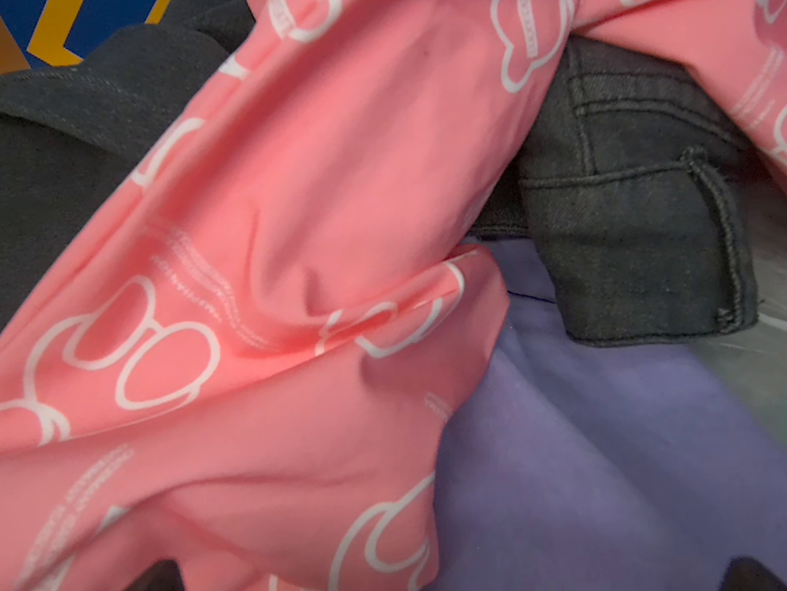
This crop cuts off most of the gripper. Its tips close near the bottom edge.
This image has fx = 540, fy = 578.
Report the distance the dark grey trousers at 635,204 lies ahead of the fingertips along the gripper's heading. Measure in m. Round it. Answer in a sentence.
Looking down the gripper's axis, the fingertips are behind the dark grey trousers at 635,204 by 0.09m.
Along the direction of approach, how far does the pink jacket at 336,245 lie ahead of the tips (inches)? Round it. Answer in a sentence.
Measured along the approach axis, the fingertips are short of the pink jacket at 336,245 by 2in.
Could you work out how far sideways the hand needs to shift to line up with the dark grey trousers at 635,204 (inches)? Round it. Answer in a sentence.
In the left-right direction, the dark grey trousers at 635,204 is displaced from the claw by 2in to the right.
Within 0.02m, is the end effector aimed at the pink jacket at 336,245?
no
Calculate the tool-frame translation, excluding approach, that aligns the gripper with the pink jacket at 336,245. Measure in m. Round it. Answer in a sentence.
In the gripper's own frame, pointing the fingers straight at the pink jacket at 336,245 calls for a shift of 0.03m to the left and 0.04m up.
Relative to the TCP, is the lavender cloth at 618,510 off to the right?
yes
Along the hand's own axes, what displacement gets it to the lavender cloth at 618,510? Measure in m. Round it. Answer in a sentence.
The fingertips will meet the lavender cloth at 618,510 after a gripper-frame move of 0.04m to the right, 0.02m down and 0.03m forward.
